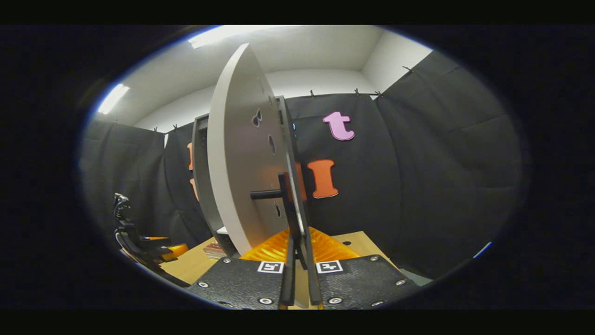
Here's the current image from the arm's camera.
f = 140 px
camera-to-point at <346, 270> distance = 61 millimetres
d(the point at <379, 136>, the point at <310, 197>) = 699 millimetres
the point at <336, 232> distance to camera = 899 millimetres
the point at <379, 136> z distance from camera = 840 millimetres
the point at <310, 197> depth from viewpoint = 912 millimetres
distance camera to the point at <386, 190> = 841 millimetres
